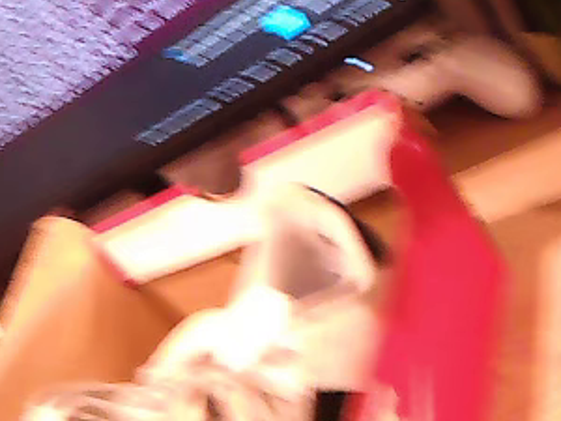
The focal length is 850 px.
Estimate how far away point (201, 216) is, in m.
0.456
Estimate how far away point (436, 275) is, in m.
0.354
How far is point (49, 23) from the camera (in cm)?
48.3
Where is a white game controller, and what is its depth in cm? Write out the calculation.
Pixel: (479, 68)
Edge pixels: (396, 67), (538, 80)
Apparent size = sqrt((538 - 396)^2 + (80 - 67)^2) = 143 px
Physical size ≈ 8.8 cm
Depth = focal length * physical size / apparent size = 850 * 8.8 / 143 = 52.3 cm
